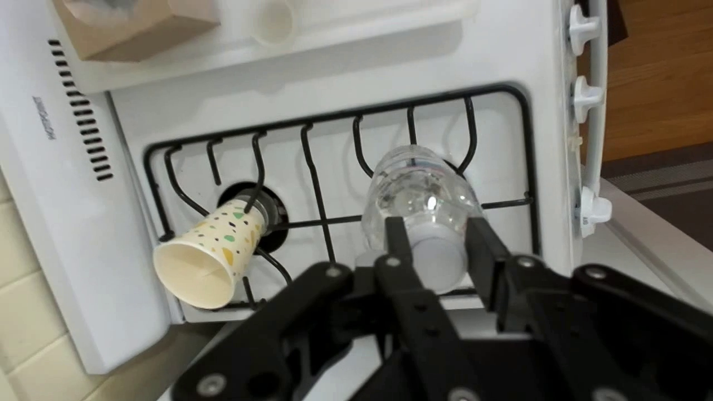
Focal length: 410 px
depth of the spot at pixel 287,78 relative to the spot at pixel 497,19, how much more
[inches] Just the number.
2.4
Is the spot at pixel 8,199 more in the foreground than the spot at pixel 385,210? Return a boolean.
false
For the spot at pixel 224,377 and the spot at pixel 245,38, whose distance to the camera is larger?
spot at pixel 245,38
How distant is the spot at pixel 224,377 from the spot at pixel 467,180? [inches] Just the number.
16.0
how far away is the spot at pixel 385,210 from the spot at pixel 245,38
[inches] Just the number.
11.7
